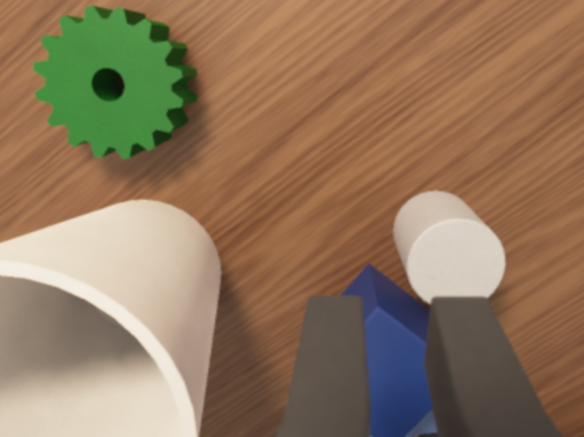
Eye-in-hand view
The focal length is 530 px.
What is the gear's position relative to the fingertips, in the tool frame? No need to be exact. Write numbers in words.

left: eighty-three millimetres / up: twelve millimetres / forward: eighty-nine millimetres

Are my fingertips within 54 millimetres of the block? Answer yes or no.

no

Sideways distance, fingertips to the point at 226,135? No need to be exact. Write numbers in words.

left: forty-seven millimetres

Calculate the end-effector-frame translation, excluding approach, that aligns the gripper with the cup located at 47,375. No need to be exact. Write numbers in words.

left: ninety-seven millimetres / down: sixty-six millimetres

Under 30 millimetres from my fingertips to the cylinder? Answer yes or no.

no

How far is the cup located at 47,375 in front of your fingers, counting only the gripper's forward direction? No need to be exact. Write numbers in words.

forty-six millimetres

